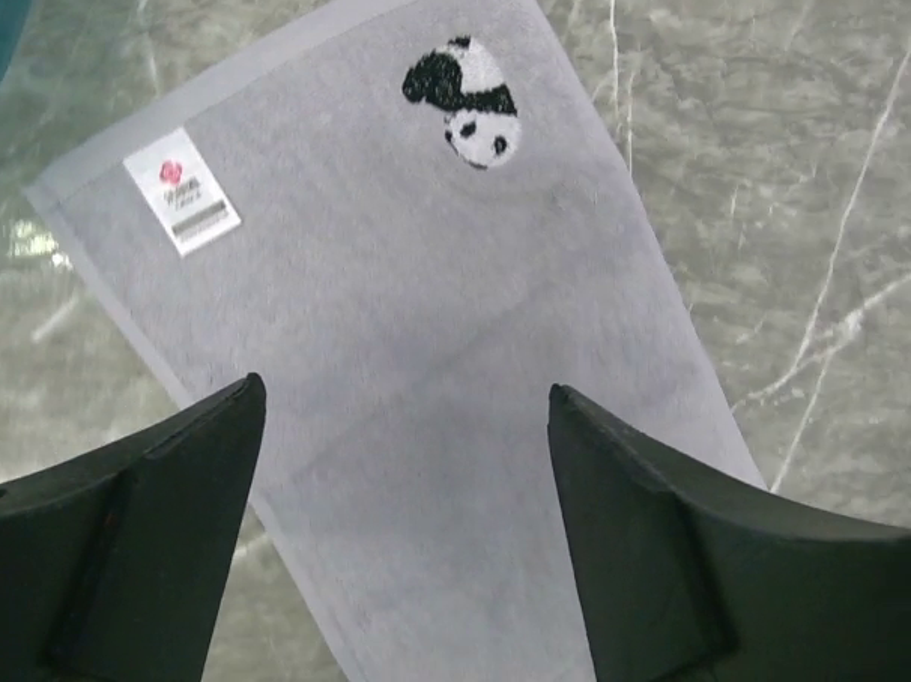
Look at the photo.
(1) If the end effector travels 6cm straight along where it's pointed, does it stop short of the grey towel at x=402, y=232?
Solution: yes
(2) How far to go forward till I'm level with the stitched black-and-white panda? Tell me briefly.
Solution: Looks like 19.4cm.
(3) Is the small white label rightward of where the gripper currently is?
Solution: no
